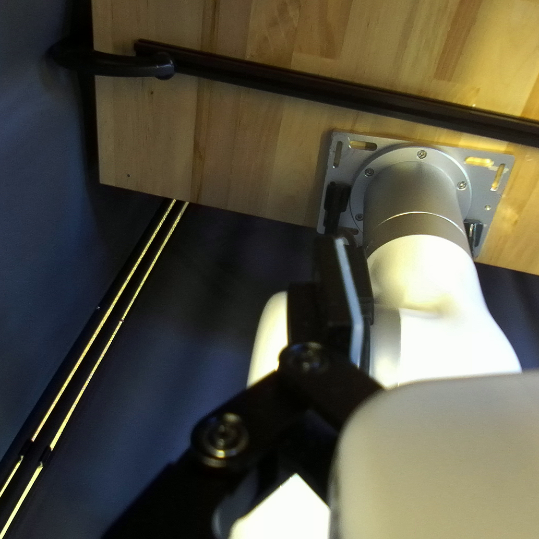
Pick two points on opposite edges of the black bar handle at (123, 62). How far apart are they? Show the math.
Physical size ≈ 11.9 cm
Opposite edges: (48, 51), (175, 70)
Size in pixels = √((175 - 48)² + (70 - 51)²) = 128 px
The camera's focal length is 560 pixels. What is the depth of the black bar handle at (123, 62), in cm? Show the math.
Distance from the camera = focal length × physical size / size in pixels = 560 × 11.9 / 128 = 52.1 cm
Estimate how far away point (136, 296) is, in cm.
85.4
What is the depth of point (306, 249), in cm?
101.2
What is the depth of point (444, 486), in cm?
6.6
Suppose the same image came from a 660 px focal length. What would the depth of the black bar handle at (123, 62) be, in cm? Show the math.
Distance from the camera = focal length × physical size / size in pixels = 660 × 11.9 / 128 = 61.4 cm
